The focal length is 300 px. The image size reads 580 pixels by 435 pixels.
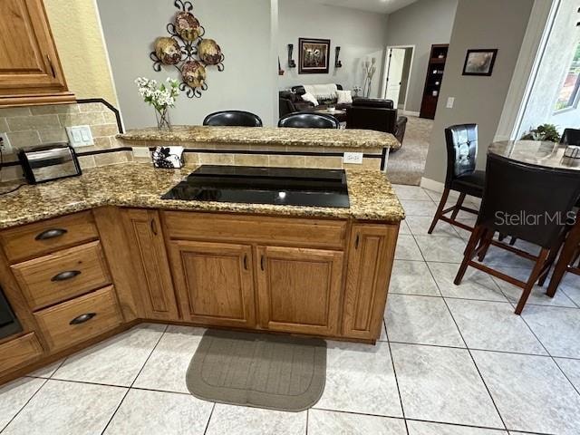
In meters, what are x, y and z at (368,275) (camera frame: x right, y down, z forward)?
(0.38, 0.28, 1.47)

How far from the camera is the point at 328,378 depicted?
1.58 m

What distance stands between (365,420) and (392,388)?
0.77 ft

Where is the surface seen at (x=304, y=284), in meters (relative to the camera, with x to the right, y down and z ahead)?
(0.08, 0.34, 1.54)

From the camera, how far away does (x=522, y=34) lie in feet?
9.19

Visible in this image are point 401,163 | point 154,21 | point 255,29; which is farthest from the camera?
point 401,163

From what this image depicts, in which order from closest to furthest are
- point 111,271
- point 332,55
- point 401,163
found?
point 111,271 → point 401,163 → point 332,55

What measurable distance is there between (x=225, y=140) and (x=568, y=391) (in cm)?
225

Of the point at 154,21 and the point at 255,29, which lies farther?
the point at 255,29

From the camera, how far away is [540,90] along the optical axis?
10.1 feet

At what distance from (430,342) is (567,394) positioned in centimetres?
63

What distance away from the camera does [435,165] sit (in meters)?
3.82

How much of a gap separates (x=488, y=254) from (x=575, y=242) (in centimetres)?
73

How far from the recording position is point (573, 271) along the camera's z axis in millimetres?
2109

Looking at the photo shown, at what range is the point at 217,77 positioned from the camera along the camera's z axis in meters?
3.98

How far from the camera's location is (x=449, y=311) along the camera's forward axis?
6.59ft

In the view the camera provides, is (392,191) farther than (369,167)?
No

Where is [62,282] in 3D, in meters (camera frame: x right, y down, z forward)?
(-1.12, 0.32, 1.48)

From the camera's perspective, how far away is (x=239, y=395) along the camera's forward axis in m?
1.50

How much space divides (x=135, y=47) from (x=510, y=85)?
3896 millimetres

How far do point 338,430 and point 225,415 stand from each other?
1.72 ft

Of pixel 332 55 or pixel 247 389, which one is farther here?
pixel 332 55

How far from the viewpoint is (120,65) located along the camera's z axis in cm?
325
